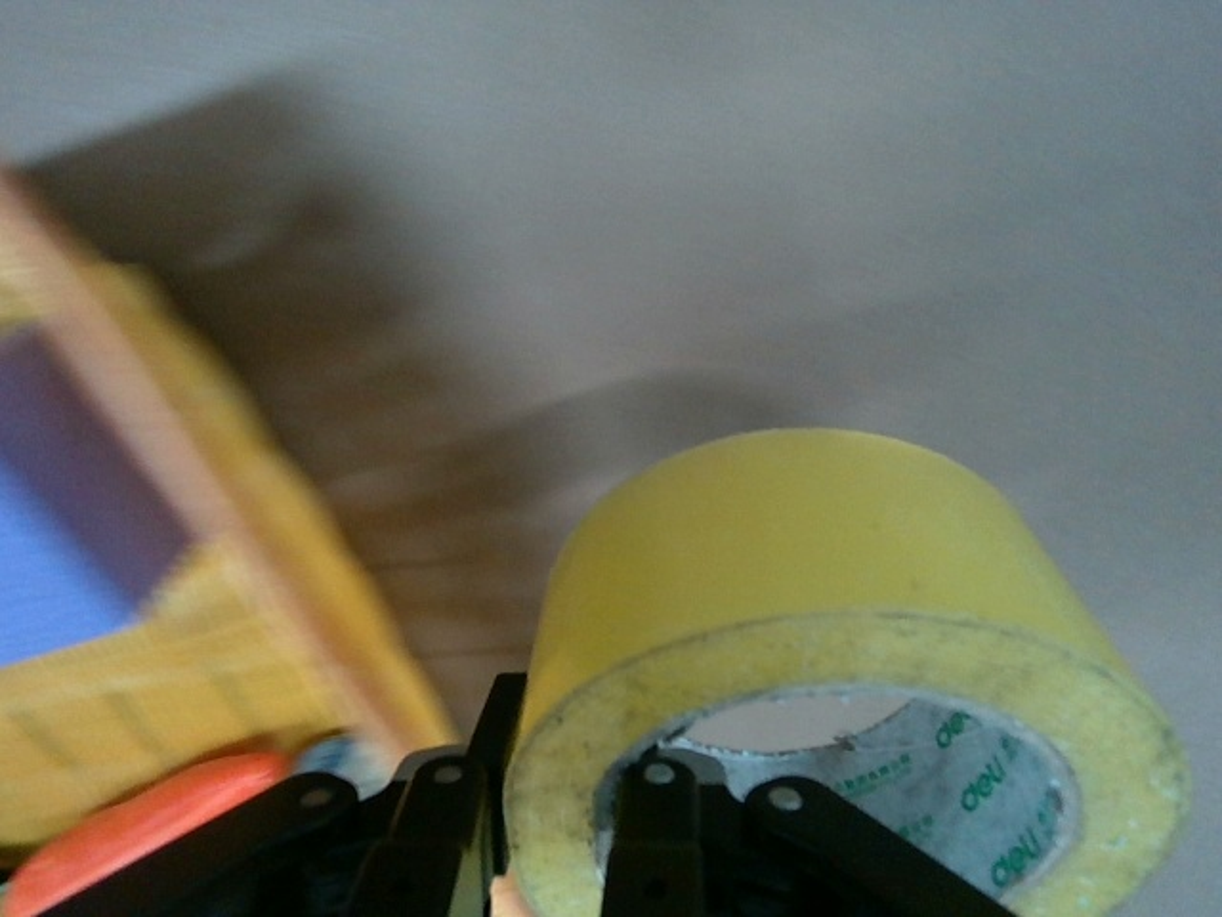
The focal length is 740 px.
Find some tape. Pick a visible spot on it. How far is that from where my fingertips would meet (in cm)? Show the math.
Where the fingertips would meet: at (570, 746), depth: about 16.4 cm
Tape: at (787, 574), depth: about 9.7 cm
Forward = object depth - fingertip depth = 9.7 - 16.4 = -6.7 cm
Right of the fingertips: about 3.3 cm
Down from the fingertips: about -4.8 cm
Total distance = sqrt(forward^2 + right^2 + down^2) = sqrt((-6.7)^2 + 3.3^2 + (-4.8)^2) = 8.9 cm
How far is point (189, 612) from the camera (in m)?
0.234
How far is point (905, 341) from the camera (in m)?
0.188
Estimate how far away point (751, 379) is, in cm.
19.4
